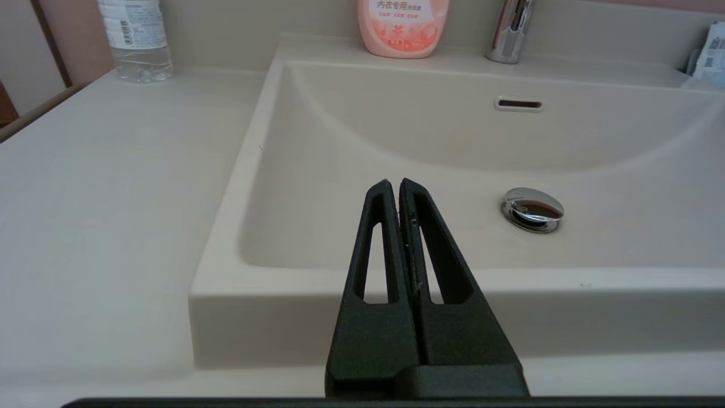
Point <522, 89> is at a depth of 450 mm.
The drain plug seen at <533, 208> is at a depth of 410 mm.
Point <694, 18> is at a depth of 525 mm.
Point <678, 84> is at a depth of 489 mm.
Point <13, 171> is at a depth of 298 mm.
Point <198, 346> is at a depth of 172 mm.
